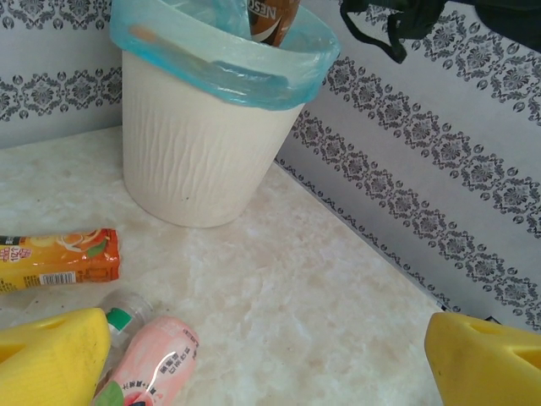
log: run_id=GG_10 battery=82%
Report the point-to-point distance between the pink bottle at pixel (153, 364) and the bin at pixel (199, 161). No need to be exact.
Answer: About 9 inches
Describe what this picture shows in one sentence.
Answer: A pale bin with a blue liner stands on a marbled surface by a patterned wall, with an orange packet and a pink bottle lying nearby and yellow gripper fingers at the lower edges.
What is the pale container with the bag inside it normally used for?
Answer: It is normally used for holding rubbish.
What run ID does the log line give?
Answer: GG_10
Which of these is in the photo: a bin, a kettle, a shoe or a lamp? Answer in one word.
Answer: Bin
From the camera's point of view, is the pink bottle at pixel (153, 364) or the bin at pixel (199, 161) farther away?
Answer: The bin
